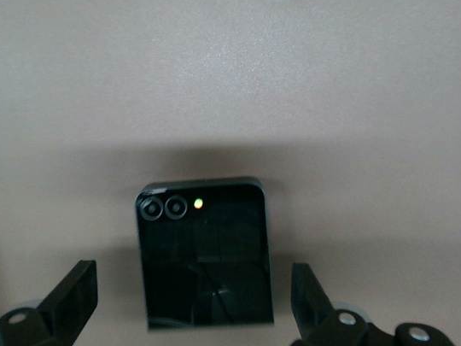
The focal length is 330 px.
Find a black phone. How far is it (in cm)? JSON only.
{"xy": [201, 228], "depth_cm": 17.2}
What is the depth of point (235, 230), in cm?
17.1
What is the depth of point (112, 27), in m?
0.181
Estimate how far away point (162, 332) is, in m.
0.200
